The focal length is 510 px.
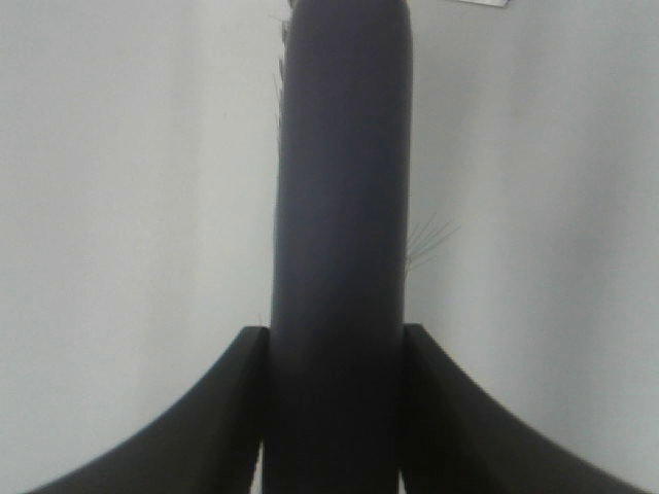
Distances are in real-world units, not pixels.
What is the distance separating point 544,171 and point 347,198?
0.656 ft

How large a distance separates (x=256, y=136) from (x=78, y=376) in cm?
15.4

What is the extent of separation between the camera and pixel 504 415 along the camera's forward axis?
81 mm

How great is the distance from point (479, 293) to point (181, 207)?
16.1 cm

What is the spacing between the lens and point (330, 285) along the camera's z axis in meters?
0.099

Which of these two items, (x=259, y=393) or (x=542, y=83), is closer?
(x=259, y=393)

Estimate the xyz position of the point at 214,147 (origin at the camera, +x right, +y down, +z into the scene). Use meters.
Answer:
(-0.057, -0.040, 0.255)

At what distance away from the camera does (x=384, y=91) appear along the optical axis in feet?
0.340

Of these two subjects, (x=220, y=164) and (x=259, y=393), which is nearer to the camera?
(x=259, y=393)

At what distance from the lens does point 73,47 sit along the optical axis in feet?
0.803

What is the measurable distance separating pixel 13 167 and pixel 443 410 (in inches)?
9.71

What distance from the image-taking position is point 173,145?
25.4 centimetres

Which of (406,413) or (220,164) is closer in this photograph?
(406,413)

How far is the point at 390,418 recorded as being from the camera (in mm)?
102

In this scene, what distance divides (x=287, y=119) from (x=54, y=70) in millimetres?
192

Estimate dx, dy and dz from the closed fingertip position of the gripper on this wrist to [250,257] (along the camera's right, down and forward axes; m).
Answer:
(-0.041, -0.016, 0.144)

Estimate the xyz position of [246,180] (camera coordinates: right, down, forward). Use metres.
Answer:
(-0.042, -0.024, 0.258)

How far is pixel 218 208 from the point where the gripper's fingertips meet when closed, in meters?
0.156

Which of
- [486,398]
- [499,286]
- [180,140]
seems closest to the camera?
[486,398]

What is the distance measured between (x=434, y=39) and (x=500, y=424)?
21.6 centimetres

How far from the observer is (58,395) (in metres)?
0.270

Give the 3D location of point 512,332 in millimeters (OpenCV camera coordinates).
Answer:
(98, 56, 279)

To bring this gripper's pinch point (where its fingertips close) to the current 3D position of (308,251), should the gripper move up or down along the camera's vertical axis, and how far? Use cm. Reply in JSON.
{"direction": "up", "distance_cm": 2.7}

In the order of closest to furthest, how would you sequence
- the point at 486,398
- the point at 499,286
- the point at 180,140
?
the point at 486,398 < the point at 180,140 < the point at 499,286

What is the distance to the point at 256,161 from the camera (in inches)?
10.13

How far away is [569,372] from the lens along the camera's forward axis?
0.934 feet

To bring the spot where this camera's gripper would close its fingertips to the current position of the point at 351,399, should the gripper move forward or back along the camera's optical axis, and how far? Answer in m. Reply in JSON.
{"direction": "back", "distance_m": 0.022}
